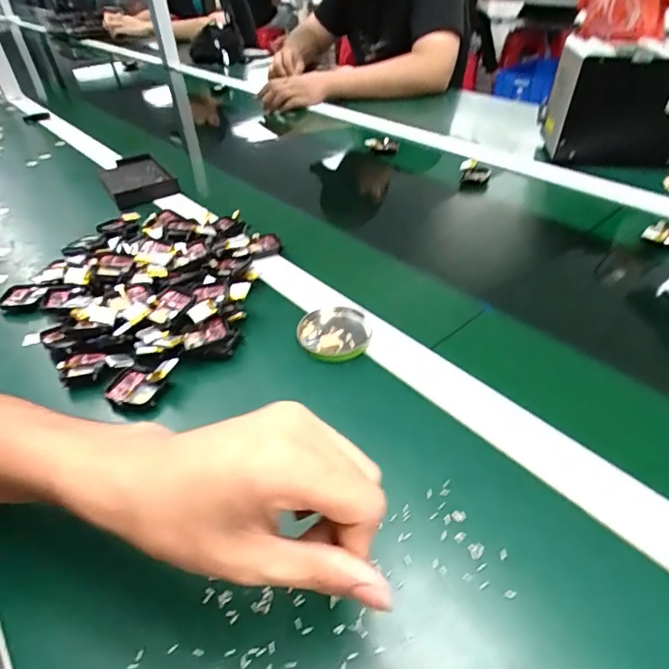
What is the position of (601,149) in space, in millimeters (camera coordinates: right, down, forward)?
(408, -282, 704)

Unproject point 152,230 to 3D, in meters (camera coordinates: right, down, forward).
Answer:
(-0.205, -0.117, 0.519)

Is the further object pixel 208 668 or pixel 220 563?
pixel 208 668

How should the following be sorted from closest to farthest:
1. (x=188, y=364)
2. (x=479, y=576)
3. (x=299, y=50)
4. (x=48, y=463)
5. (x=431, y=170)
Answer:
(x=48, y=463) → (x=479, y=576) → (x=188, y=364) → (x=299, y=50) → (x=431, y=170)

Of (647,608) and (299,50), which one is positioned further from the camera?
(299,50)

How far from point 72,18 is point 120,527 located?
2177 millimetres

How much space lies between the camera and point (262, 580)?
0.18 metres

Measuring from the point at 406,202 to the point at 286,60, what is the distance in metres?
0.65

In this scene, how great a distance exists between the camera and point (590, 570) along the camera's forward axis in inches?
10.28

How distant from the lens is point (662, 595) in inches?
9.79

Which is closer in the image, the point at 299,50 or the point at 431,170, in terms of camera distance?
the point at 299,50

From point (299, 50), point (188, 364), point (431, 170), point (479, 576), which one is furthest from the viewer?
point (431, 170)

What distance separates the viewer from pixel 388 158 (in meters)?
0.80

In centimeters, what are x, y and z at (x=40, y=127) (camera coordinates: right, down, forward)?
(-59.5, -41.9, 93.4)

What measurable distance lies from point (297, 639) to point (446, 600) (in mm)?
83

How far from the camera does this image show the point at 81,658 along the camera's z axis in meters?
0.25

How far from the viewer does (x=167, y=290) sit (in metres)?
0.43

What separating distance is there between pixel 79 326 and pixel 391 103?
877 millimetres

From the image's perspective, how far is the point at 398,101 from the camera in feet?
3.41

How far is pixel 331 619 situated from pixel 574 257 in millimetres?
764

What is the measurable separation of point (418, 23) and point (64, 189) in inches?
35.81

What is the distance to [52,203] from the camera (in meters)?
0.87

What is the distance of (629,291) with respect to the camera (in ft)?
2.88
